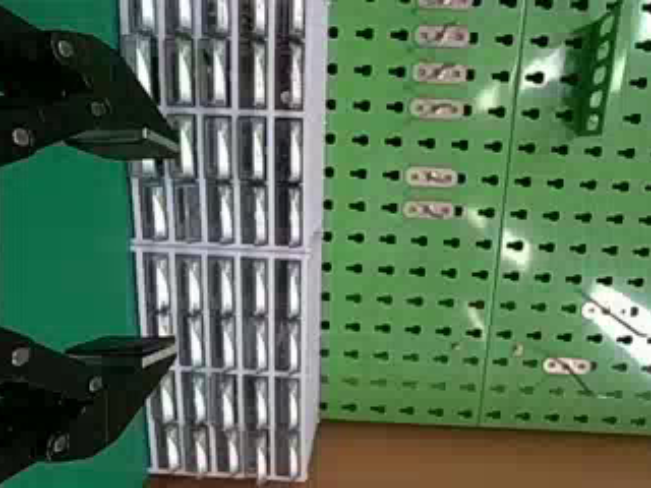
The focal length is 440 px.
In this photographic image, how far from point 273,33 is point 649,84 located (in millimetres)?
585

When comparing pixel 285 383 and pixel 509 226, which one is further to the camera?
pixel 509 226

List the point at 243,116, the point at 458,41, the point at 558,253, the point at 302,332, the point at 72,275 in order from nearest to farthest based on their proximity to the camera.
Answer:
the point at 72,275
the point at 243,116
the point at 302,332
the point at 458,41
the point at 558,253

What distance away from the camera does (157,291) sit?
2.054 feet

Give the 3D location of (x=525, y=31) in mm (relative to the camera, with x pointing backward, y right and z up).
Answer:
(-657, 312, 332)

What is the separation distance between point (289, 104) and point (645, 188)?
0.611 meters

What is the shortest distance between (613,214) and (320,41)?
1.805 ft

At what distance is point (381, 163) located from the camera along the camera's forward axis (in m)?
0.726

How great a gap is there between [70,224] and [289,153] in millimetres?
260

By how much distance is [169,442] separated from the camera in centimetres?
66.4

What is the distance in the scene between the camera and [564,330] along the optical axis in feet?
2.447

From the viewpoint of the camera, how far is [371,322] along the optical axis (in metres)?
0.785

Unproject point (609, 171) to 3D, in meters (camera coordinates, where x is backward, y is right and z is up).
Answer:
(-0.682, 0.468, 0.119)

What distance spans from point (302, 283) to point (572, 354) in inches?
20.53

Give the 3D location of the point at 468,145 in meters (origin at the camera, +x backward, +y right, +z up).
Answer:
(-0.701, 0.235, 0.161)

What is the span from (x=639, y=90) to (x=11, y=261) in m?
0.853

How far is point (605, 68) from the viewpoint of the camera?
2.105 feet

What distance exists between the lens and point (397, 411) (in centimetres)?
81.2

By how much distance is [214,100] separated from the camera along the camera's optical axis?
560mm

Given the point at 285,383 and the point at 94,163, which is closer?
the point at 94,163

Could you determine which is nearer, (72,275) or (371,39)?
(72,275)

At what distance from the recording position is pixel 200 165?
58.4 centimetres

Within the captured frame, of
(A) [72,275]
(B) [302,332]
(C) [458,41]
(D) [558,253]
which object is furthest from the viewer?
(D) [558,253]
